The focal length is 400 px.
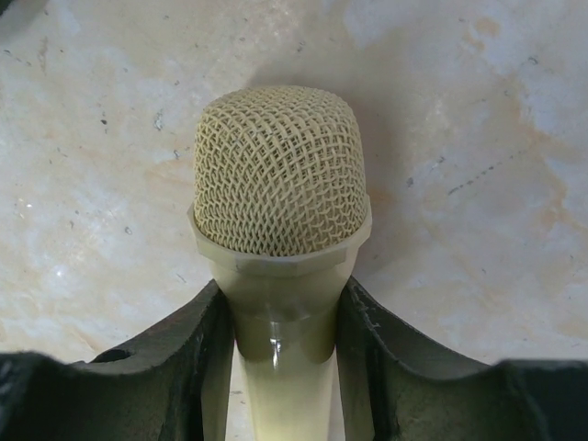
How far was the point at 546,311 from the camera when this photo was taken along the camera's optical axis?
14.7 cm

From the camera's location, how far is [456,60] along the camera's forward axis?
0.109m

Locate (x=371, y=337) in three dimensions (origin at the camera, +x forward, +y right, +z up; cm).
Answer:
(8.4, 1.6, -2.5)

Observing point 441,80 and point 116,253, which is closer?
point 441,80

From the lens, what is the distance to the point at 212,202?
0.313ft

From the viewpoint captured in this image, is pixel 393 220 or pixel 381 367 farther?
pixel 393 220

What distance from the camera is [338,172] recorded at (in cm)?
9.4

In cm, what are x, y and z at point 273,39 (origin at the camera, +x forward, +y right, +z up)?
(11.2, -0.6, 5.1)

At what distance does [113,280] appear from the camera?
0.540 feet

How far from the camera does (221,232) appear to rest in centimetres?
9.5

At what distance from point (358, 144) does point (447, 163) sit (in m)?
0.039

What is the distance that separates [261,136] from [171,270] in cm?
8.9

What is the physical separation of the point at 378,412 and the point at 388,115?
0.272ft

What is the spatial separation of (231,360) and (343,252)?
0.054 meters

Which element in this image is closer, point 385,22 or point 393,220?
point 385,22

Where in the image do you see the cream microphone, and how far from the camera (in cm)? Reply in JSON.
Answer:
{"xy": [279, 174], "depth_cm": 8.8}

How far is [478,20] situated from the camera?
0.104 meters

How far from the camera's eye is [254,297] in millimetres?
102
